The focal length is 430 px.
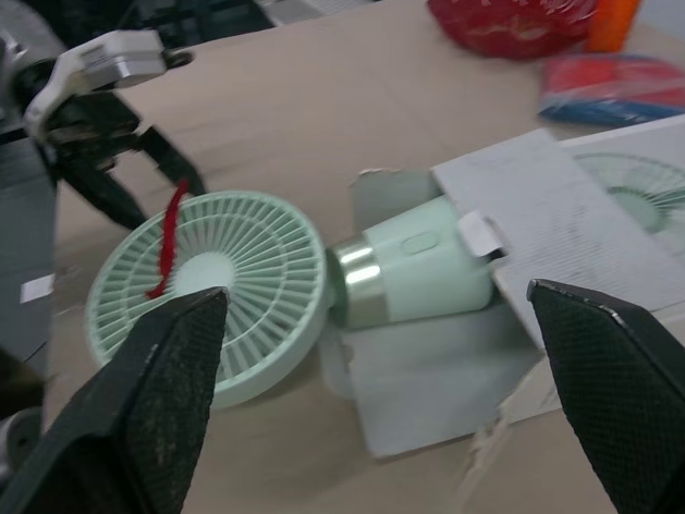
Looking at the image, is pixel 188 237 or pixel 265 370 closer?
pixel 265 370

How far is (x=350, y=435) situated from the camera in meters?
0.25

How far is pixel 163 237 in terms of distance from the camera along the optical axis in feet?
0.88

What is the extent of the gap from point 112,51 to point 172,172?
3.93 inches

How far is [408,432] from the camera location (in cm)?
25.0

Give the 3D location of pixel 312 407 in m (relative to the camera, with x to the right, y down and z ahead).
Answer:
(-0.019, 0.095, 0.267)

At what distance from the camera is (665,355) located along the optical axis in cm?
6.3

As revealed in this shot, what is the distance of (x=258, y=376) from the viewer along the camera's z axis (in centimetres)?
21.7

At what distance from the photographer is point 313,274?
245mm

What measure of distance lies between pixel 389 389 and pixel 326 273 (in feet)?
0.29

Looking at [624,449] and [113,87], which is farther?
[113,87]

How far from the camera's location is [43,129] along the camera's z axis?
27.9 centimetres

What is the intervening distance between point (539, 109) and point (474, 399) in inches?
12.74

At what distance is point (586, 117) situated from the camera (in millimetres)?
425

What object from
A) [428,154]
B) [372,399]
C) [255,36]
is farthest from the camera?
[255,36]

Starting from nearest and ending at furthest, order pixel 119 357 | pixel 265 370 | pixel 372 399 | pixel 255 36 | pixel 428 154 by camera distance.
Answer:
pixel 119 357 → pixel 265 370 → pixel 372 399 → pixel 428 154 → pixel 255 36

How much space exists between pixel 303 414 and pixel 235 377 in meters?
0.07

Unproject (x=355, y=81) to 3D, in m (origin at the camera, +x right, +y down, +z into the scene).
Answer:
(0.016, -0.219, 0.531)

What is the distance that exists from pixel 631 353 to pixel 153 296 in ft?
0.79

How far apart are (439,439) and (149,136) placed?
0.30 meters

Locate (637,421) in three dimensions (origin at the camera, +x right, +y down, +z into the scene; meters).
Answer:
(0.045, 0.025, 0.064)

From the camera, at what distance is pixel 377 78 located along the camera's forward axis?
531 millimetres

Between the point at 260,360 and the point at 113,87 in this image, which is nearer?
the point at 260,360
